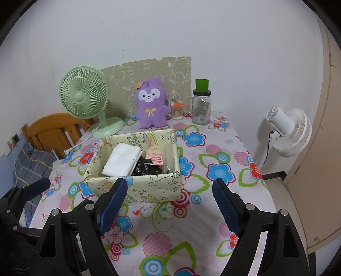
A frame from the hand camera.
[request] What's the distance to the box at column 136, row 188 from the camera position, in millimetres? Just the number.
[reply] 233
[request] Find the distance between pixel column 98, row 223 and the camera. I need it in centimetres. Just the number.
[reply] 6.2
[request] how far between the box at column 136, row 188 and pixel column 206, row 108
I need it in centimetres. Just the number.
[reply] 39.9
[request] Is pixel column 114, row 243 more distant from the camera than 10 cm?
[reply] yes
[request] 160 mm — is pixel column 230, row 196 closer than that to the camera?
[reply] yes
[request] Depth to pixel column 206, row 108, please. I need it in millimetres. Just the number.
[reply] 484
